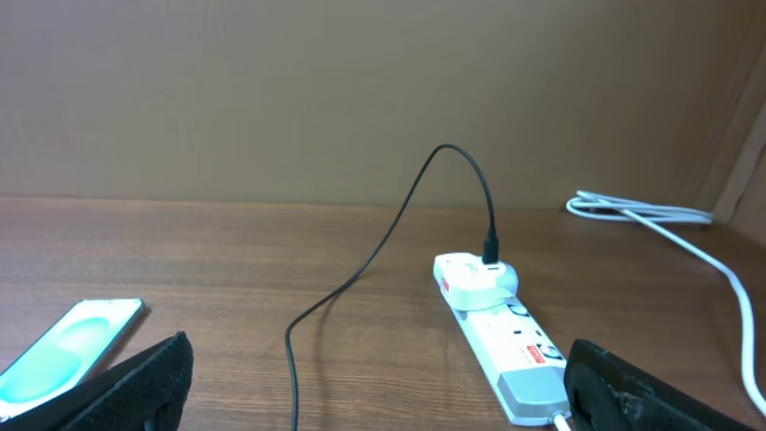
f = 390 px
is the gripper right of the white adapter seen at [522, 360]

No.

If the hand keeps moving straight where it points, how far until the fingertips are level with the phone seen at [70, 348]? [centimeters]

~18 centimetres.

Sideways move to line up with the phone seen at [70, 348], please. [centimeters]

Left 27 centimetres.

Depth estimate for the white adapter seen at [522, 360], please. [centimeters]

~31 centimetres.

For alignment with the white adapter seen at [522, 360], how much vertical motion in the tool frame does the gripper need? [centimeters]

Down 16 centimetres.

